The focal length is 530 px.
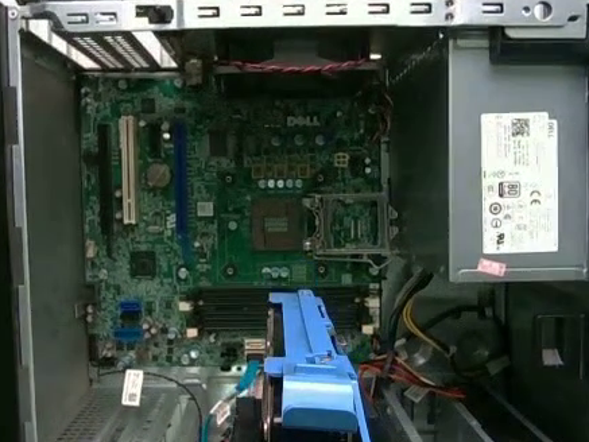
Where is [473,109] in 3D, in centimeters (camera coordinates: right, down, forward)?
(9.8, -6.1, 29.6)

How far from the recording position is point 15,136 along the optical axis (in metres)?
0.275

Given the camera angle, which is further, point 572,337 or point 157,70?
point 157,70

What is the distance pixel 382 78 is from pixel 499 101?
5.81 inches

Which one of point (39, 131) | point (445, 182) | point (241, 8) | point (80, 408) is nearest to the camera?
point (241, 8)

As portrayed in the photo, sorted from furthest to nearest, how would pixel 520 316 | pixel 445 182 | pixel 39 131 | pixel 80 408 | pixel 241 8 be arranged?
pixel 520 316, pixel 80 408, pixel 39 131, pixel 445 182, pixel 241 8

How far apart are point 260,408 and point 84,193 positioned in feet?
1.109

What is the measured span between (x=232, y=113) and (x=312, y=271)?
5.62 inches

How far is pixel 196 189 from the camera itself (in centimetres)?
43.0

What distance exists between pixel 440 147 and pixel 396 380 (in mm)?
194

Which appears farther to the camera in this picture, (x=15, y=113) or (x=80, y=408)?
(x=80, y=408)

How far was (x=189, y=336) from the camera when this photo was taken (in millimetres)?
414

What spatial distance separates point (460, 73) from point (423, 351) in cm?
25.1

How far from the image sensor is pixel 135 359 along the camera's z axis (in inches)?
17.12

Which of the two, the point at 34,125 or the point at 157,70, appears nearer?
the point at 34,125

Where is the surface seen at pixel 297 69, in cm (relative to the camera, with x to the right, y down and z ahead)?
(0.1, -8.0, 28.1)

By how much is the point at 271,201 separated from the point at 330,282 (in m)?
0.082

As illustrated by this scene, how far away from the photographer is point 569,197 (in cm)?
30.1

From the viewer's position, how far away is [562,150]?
29.9 cm

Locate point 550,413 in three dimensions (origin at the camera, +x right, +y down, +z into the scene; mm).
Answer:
(172, 129, 364)

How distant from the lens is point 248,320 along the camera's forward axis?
1.427 feet

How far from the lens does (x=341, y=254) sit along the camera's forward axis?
1.427 feet

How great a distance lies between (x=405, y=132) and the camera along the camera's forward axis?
389 mm
